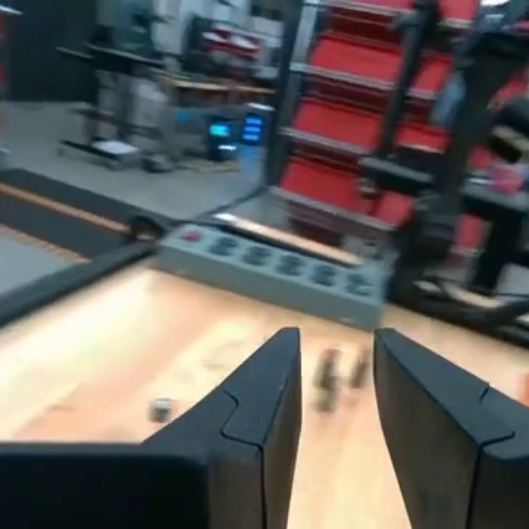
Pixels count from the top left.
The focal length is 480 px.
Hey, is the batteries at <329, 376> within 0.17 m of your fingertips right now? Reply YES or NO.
NO
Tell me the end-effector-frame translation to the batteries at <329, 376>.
right: 0.027 m, then down: 0.223 m, then forward: 0.338 m
